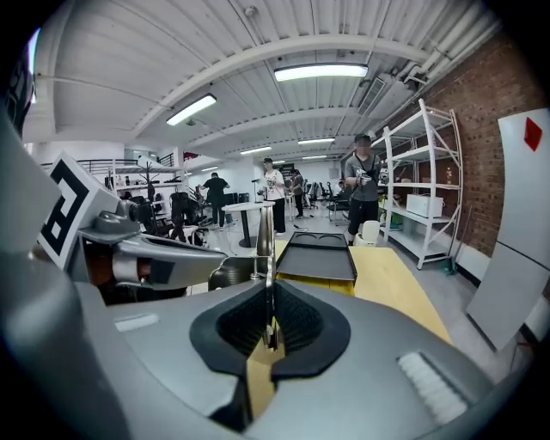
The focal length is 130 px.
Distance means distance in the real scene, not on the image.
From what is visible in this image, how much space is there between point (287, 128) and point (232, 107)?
5.134 metres

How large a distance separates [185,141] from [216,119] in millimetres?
4530

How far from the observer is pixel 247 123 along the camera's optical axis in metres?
8.244

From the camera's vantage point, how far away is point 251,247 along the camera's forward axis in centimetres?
629.2

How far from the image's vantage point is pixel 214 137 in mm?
9219

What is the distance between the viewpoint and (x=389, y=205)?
5.181 meters

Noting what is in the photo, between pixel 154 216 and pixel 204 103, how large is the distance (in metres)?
5.786

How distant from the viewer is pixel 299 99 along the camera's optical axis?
593.8cm

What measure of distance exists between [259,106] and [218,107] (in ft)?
7.873

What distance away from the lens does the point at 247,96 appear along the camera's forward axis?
5424 mm

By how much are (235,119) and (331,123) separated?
24.225ft

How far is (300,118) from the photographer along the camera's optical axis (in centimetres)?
743.5

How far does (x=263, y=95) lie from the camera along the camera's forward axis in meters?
5.502

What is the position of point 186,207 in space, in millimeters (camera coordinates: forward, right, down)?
(6921, -5312, -561)

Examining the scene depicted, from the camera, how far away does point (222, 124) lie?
310.75 inches

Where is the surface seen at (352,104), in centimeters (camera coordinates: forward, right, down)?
(591.8, 481.9, -704.9)

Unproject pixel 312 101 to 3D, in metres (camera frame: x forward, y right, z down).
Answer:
(6.151, 2.192, -6.895)
